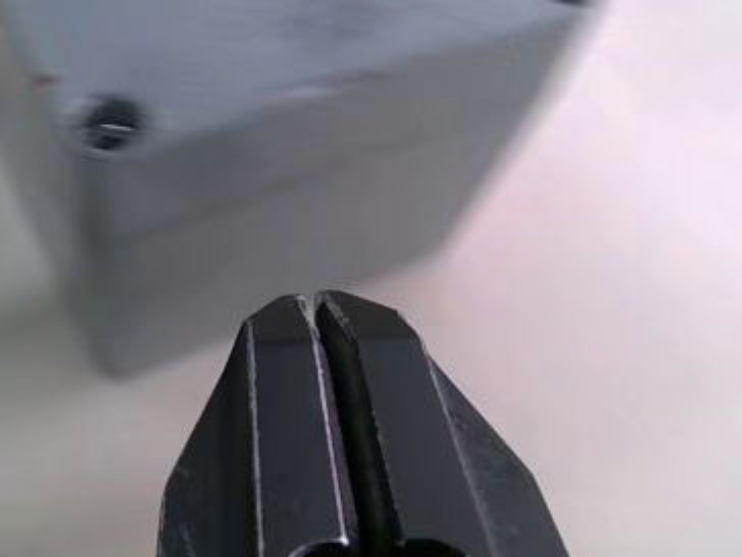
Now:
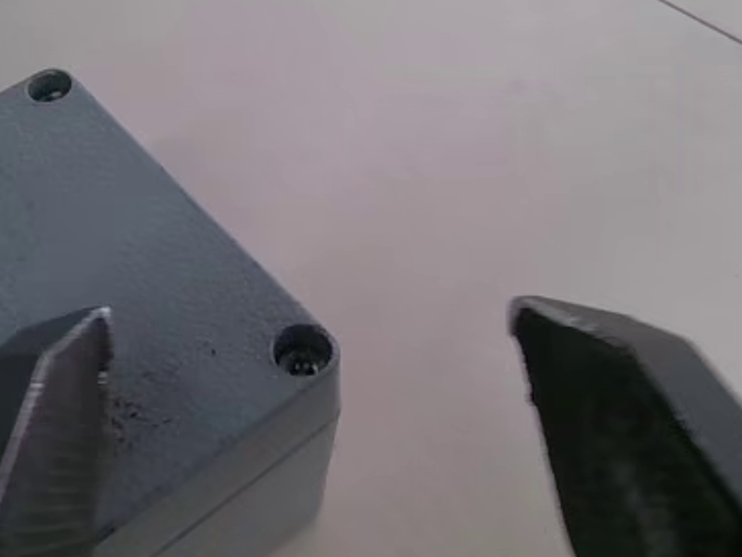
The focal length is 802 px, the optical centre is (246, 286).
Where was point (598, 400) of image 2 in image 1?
on the gripper
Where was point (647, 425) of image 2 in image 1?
on the gripper
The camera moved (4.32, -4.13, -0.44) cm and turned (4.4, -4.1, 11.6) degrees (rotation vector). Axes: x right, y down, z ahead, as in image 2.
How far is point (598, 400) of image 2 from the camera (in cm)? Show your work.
Match in image 1: it moves with the camera, so can't triangulate
Depth by eye ≈ 8.0 cm
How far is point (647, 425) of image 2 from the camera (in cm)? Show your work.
Match in image 1: it moves with the camera, so can't triangulate
Depth by eye ≈ 7.1 cm
